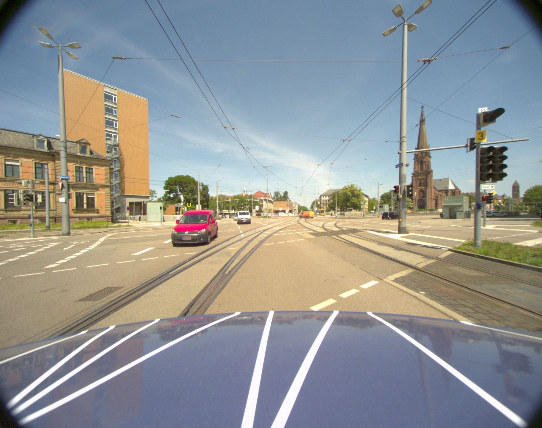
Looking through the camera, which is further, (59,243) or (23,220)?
(23,220)

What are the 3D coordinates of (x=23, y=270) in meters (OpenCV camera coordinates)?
(-8.09, 1.78, 6.19)

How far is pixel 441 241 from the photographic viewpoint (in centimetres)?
974

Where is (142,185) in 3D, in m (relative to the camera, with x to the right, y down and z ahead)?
(-40.33, -9.46, 59.02)

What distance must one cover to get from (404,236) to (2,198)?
46291 mm

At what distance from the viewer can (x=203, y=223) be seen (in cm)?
1097

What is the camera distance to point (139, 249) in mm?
9333

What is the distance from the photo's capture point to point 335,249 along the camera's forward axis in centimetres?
827

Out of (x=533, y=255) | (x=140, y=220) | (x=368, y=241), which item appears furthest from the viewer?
(x=140, y=220)

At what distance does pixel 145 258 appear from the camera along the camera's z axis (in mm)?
7504

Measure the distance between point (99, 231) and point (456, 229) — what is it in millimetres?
35919

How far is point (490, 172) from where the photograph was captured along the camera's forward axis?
5.92 m

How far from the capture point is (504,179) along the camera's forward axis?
5873mm

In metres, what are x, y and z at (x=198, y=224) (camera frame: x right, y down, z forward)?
(-4.58, 0.53, 11.92)

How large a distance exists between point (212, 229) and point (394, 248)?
920 centimetres

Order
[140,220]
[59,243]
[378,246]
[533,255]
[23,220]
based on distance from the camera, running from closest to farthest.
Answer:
[533,255] → [378,246] → [59,243] → [23,220] → [140,220]

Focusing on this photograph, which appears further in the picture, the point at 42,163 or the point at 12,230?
the point at 42,163

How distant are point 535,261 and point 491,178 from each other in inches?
103

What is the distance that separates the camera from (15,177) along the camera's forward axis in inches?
1031

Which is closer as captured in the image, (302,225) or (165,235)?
(165,235)

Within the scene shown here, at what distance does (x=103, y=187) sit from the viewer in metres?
31.8

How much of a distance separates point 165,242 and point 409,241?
44.3 ft

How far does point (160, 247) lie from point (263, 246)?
5324 millimetres
